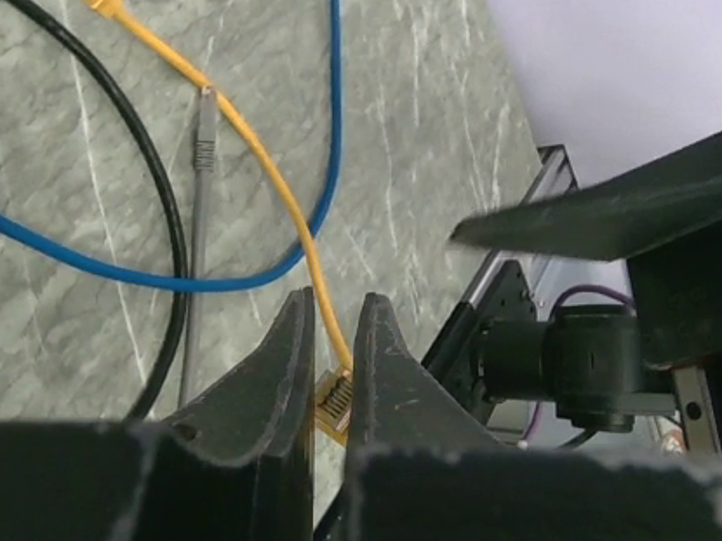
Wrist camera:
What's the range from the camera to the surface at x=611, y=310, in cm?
47.4 cm.
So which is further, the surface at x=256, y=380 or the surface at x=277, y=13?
The surface at x=277, y=13.
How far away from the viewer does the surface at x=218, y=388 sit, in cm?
9.3 cm.
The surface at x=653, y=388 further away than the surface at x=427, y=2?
No.
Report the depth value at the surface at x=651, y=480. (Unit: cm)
3.3 cm.
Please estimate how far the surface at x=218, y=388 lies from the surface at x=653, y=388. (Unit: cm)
41.6 cm.
